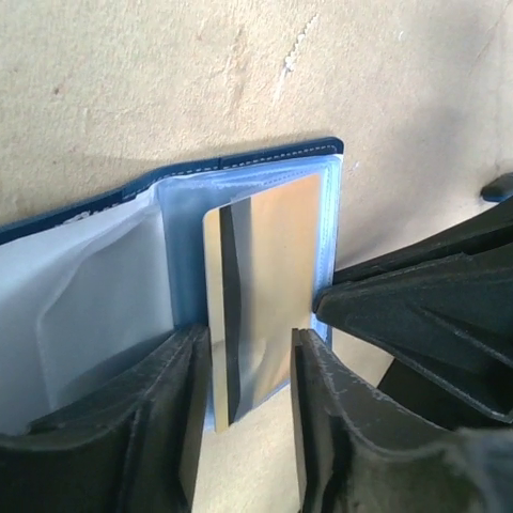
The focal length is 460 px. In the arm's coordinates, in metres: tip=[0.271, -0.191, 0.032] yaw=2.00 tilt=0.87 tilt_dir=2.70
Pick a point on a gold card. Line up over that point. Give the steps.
Gold card: pixel (262, 229)
Spot straight below the gripper: (225, 321)
Offset right in the picture ~ 0.015 m
Offset up in the picture ~ 0.030 m
Picture right, in the arm's axes = (cos(yaw), sin(yaw)) = (cos(2.00), sin(2.00)) = (-0.416, 0.909)
Picture up, in the arm's axes = (-sin(yaw), cos(yaw)) = (-0.909, -0.416)
Move = offset right * picture right + offset up * picture up = 0.015 * (-0.416, 0.909) + 0.030 * (-0.909, -0.416) = (-0.034, 0.001) m
Target = tip + move = (0.271, -0.191) + (-0.034, 0.001) = (0.237, -0.190) m
Distance to move = sqrt((-0.034)**2 + 0.001**2) = 0.034 m
Lined up before moving (within 0.02 m)? 0.034 >= 0.02, so no
